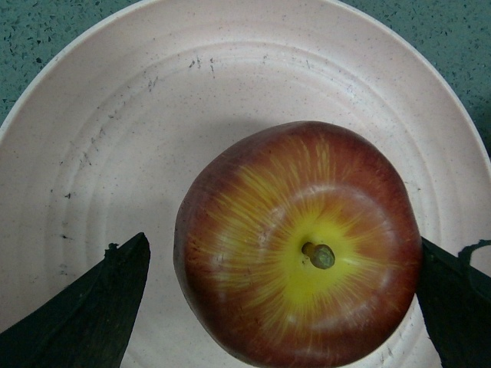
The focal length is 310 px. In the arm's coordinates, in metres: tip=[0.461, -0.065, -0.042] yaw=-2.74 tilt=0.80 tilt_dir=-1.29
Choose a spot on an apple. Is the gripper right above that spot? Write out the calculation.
Apple: pixel (297, 239)
Where the gripper would land: (275, 244)
Gap right in the picture ≈ 0.000 m
Gap up in the picture ≈ -0.001 m
Picture right, in the arm's axes = (cos(yaw), sin(yaw)) = (cos(-2.74), sin(-2.74)) = (-0.920, -0.391)
Picture up, in the arm's axes = (-sin(yaw), cos(yaw)) = (0.391, -0.920)
Move = gap right · picture right + gap up · picture up = 0.000 · (-0.920, -0.391) + (-0.001) · (0.391, -0.920) = (0.000, 0.001) m
Goal = tip + move = (0.461, -0.065) + (0.000, 0.001) = (0.461, -0.064) m
Distance to move = √(0.000² + 0.001²) = 0.001 m
Lined up (within 0.02 m)? 0.001 < 0.02, so yes
